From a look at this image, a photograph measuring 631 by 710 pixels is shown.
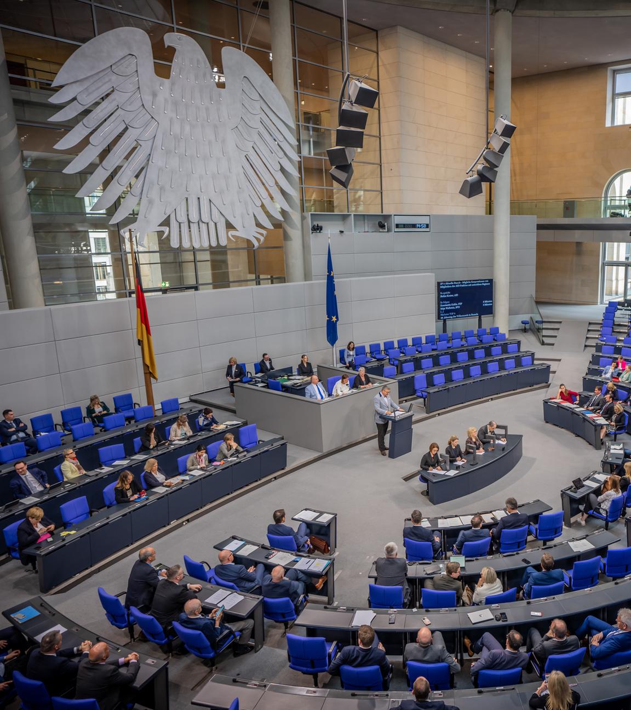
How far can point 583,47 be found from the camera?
22.2 meters

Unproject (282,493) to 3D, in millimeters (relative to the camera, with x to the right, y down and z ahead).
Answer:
(-567, 2365, 9828)

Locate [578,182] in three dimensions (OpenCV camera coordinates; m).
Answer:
(11.65, -7.66, 25.48)

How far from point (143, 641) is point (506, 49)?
20.3 m

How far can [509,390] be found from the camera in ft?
50.8

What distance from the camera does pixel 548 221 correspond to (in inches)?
922

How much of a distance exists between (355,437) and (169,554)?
5.09m

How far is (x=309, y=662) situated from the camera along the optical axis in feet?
16.9

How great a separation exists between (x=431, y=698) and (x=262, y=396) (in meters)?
8.34

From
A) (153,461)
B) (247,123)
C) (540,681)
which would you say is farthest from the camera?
(247,123)

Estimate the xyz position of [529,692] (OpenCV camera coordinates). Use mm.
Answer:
(1656, 2610, 4449)

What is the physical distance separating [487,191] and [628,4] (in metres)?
8.04

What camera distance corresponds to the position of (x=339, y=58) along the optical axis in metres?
19.6

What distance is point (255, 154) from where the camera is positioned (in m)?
15.6

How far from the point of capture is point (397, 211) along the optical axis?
20500 mm

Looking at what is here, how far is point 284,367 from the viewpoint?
52.0ft

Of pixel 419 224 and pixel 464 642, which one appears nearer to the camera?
pixel 464 642

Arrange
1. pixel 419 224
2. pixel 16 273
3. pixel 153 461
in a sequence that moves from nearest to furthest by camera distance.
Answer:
1. pixel 153 461
2. pixel 16 273
3. pixel 419 224

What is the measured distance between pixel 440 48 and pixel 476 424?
1503 centimetres

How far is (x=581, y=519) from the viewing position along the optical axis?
8.53 meters

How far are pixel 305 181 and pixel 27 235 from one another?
9.40 m

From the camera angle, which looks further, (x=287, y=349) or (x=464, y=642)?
(x=287, y=349)
